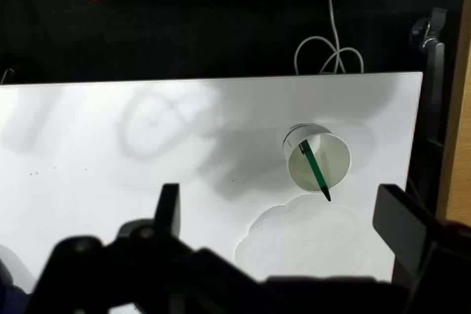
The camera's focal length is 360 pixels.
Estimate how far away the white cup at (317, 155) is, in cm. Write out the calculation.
Physical size: about 8.8 cm
Edges: (287, 163), (349, 148)
Size in the image = sqrt((349 - 287)^2 + (163 - 148)^2) = 64 px
Distance = focal length * physical size / size in the image = 360 * 8.8 / 64 = 49.5 cm
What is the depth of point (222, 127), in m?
0.587
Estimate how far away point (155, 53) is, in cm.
134.5
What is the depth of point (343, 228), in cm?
66.0
